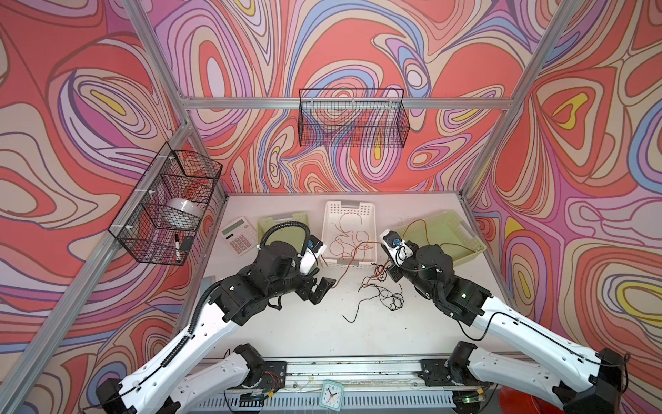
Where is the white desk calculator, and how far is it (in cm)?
(239, 234), 105.1 cm
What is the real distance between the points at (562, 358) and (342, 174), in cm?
96.3
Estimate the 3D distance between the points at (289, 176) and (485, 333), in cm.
98.6
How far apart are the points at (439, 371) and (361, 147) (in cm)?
86.4
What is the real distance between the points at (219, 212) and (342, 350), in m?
0.843
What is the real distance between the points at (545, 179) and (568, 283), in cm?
32.0
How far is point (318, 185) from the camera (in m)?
1.256
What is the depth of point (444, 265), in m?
0.506
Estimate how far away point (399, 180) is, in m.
1.234
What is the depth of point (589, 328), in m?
0.663
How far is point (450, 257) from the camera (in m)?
0.520
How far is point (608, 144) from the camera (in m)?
0.620
